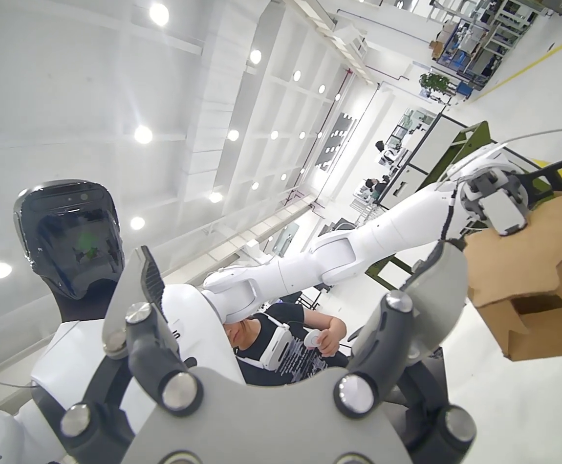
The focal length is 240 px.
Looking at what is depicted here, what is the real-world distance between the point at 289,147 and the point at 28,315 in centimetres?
634.5

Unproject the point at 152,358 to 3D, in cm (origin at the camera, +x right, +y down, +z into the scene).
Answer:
(-3.5, 3.4, 6.1)

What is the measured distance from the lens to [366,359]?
0.066 metres

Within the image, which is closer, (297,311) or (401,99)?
(297,311)

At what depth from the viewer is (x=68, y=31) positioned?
2.384 meters

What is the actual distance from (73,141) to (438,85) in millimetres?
6677

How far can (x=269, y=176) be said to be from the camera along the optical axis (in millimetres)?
6428

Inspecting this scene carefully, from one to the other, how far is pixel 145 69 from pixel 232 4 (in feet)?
5.686

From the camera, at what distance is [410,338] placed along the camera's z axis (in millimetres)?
71

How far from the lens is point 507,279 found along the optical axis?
14.8 cm

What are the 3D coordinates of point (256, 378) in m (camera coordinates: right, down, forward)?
(-0.098, 0.552, 0.868)

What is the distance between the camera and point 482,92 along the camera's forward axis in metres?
3.994

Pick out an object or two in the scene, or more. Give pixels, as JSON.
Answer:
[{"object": "carton", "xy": [535, 276]}]

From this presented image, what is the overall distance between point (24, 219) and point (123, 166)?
410.7 cm

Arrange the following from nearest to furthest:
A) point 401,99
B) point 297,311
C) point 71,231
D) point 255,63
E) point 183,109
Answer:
point 71,231 → point 297,311 → point 183,109 → point 255,63 → point 401,99

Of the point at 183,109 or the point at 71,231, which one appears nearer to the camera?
the point at 71,231

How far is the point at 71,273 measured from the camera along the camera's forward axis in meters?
0.392

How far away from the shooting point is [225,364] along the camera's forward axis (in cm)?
40.8
